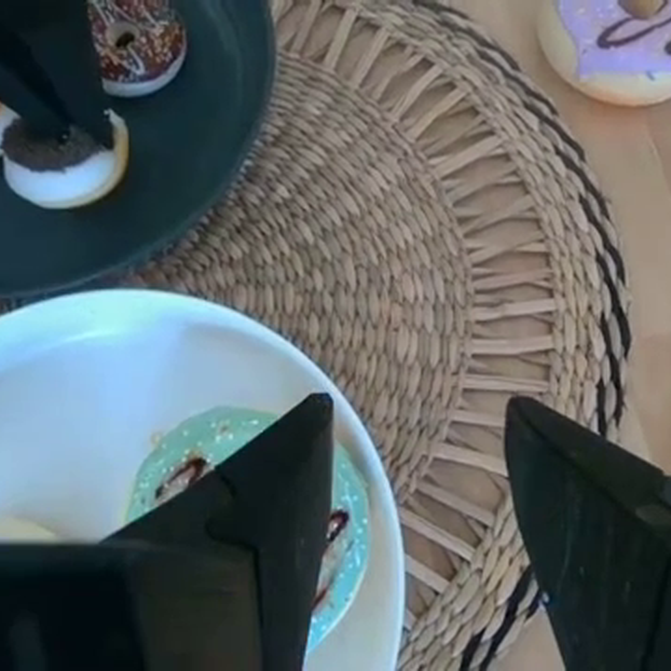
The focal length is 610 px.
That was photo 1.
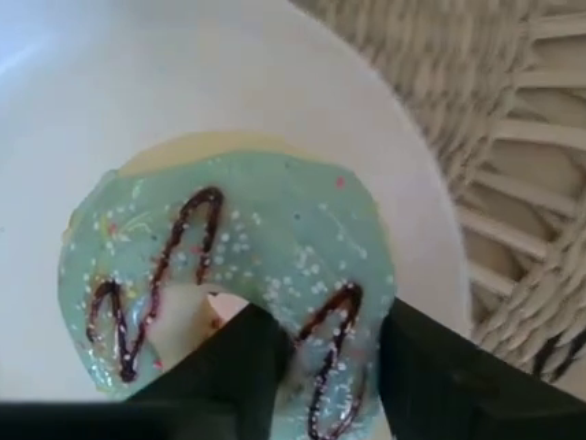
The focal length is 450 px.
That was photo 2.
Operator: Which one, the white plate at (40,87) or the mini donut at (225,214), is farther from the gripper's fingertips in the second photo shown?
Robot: The white plate.
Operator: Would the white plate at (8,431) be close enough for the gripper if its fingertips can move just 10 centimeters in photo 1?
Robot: No.
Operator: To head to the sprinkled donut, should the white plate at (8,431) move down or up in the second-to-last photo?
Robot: Up.
